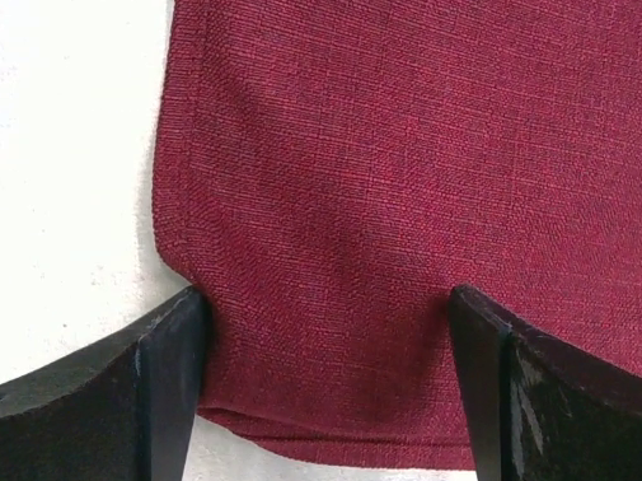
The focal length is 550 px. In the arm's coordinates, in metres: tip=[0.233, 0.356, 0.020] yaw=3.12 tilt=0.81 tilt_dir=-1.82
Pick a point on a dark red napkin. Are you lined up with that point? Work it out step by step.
Dark red napkin: at (535, 112)
Going straight down, the gripper lands at: (325, 292)
Error right in the picture ≈ 0.065 m
Error up in the picture ≈ 0.050 m
Picture right, in the arm's axes = (cos(yaw), sin(yaw)) = (cos(3.12), sin(3.12)) = (-1.000, 0.022)
Picture up, in the arm's axes = (-sin(yaw), cos(yaw)) = (-0.022, -1.000)
Move = error right × picture right + error up × picture up = 0.065 × (-1.000, 0.022) + 0.050 × (-0.022, -1.000) = (-0.066, -0.049) m
Target = tip + move = (0.233, 0.356) + (-0.066, -0.049) = (0.167, 0.307) m
Length of the move = √((-0.066)² + (-0.049)²) = 0.082 m
Lined up (within 0.02 m)? 0.082 ≥ 0.02, so no
